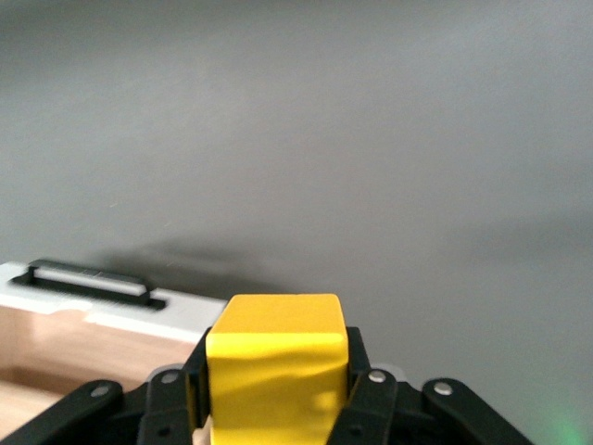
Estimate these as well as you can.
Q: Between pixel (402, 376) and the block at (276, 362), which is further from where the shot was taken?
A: Farther: pixel (402, 376)
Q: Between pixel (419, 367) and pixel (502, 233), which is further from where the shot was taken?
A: Farther: pixel (419, 367)
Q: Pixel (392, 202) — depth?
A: 51 centimetres from the camera.
